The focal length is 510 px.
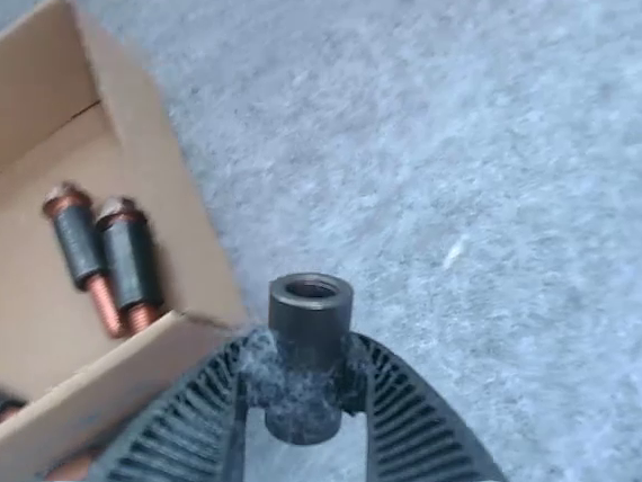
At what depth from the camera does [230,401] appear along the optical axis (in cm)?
9.8

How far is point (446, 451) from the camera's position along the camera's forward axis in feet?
0.28

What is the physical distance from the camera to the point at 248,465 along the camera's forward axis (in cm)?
18.3

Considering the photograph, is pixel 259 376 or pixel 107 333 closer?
pixel 259 376

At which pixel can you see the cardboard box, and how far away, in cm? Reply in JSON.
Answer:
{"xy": [148, 192], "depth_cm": 17.3}

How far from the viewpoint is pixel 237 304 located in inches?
7.61

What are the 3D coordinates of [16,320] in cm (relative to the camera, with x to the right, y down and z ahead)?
(-13.8, 3.6, 23.5)

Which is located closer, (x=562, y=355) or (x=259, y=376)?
(x=259, y=376)

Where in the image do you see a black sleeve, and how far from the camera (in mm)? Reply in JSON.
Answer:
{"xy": [311, 303], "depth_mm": 101}

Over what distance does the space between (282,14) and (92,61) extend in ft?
0.29

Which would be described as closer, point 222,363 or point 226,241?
point 222,363

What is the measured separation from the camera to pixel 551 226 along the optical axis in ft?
0.56

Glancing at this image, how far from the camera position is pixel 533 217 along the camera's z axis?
0.17 meters

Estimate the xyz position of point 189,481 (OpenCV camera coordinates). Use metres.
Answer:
(-0.021, 0.038, 0.080)

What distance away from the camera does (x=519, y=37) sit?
195 millimetres

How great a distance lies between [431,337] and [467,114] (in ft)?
0.28

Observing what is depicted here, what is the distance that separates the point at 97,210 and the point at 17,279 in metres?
0.05

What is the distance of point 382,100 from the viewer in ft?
0.68

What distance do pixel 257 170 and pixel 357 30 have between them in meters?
0.07
